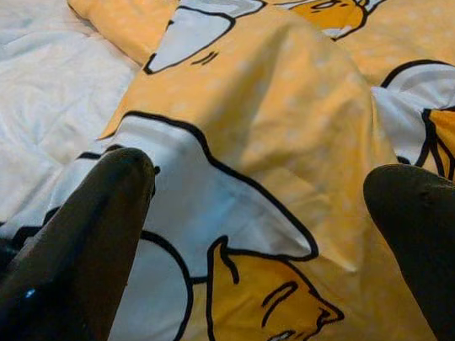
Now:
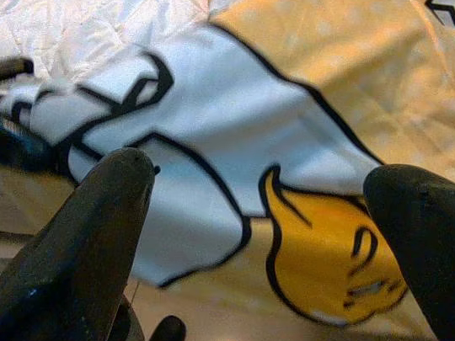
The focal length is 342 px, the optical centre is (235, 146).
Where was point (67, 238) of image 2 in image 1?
on the gripper
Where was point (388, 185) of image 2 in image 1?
on the gripper
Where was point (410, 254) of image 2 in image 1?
on the gripper
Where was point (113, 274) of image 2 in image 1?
on the gripper
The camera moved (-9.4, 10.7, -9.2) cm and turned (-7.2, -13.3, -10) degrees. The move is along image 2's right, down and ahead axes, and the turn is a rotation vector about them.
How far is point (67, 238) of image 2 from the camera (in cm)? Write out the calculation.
Same point in image 1: it moves with the camera, so can't triangulate
Depth ~ 6.2 cm
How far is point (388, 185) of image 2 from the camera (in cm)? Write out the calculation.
Same point in image 1: it moves with the camera, so can't triangulate
Depth ~ 9.2 cm
